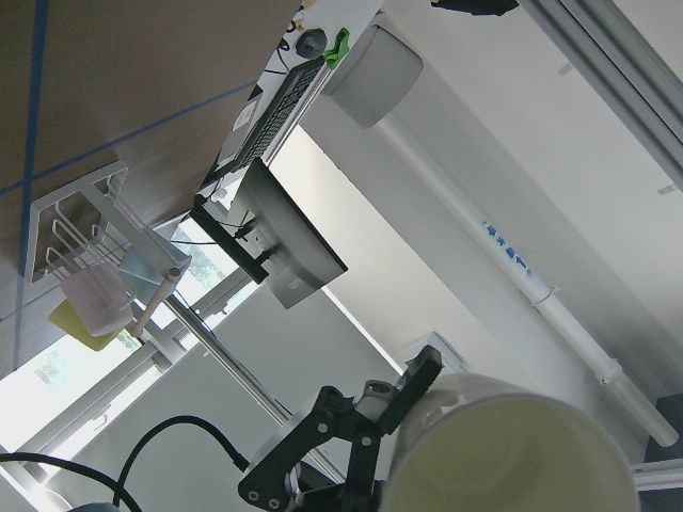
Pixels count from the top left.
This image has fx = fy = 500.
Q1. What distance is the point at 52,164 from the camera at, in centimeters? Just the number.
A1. 55

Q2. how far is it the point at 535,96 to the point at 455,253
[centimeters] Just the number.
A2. 87

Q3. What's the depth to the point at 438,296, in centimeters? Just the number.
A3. 258

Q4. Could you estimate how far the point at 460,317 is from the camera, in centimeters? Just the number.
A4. 256

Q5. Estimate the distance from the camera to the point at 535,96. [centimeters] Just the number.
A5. 245

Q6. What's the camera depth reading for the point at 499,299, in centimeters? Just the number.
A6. 261

